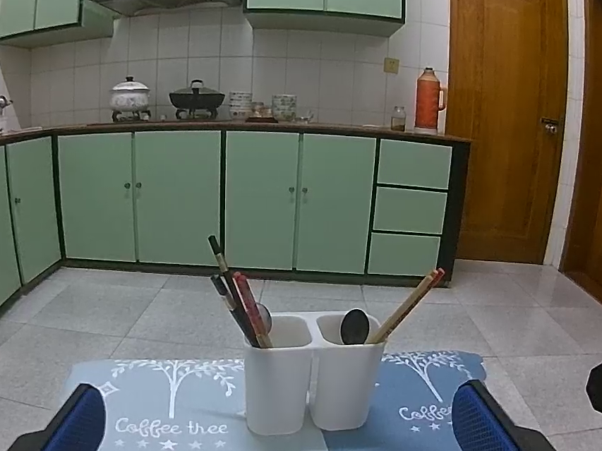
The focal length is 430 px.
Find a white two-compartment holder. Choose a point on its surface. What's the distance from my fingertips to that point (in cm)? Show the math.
Where the fingertips would meet: at (277, 373), depth: about 13.1 cm
White two-compartment holder: at (279, 371), depth: about 42.5 cm
Forward = object depth - fingertip depth = 42.5 - 13.1 = 29.4 cm
Right of the fingertips: about 0.2 cm
Down from the fingertips: about 7.6 cm
Straight-line distance = sqrt(forward^2 + right^2 + down^2) = sqrt(29.4^2 + 0.2^2 + 7.6^2) = 30.4 cm
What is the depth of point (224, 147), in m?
1.998
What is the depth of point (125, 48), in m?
2.327
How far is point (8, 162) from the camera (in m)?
1.641
